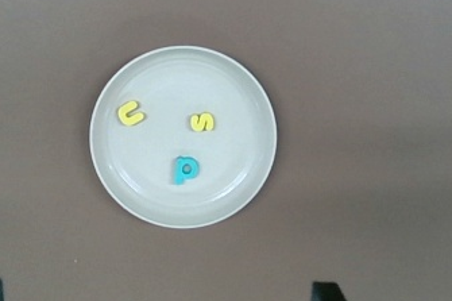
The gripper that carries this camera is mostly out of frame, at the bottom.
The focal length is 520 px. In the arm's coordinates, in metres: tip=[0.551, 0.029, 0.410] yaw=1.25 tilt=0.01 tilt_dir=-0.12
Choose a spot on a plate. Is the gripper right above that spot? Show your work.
Plate: at (182, 120)
Spot straight below the gripper: (181, 110)
Gap right in the picture ≈ 0.001 m
Gap up in the picture ≈ -0.012 m
Picture right, in the arm's axes = (cos(yaw), sin(yaw)) = (cos(1.25), sin(1.25)) = (0.315, 0.949)
Picture up, in the arm's axes = (-sin(yaw), cos(yaw)) = (-0.949, 0.315)
Move = gap right · picture right + gap up · picture up = 0.001 · (0.315, 0.949) + (-0.012) · (-0.949, 0.315) = (0.012, -0.003) m
Target = tip + move = (0.551, 0.029) + (0.012, -0.003) = (0.563, 0.026) m
Length of the move = √(0.012² + (-0.003)²) = 0.012 m
Lined up (within 0.02 m)? 0.012 < 0.02, so yes
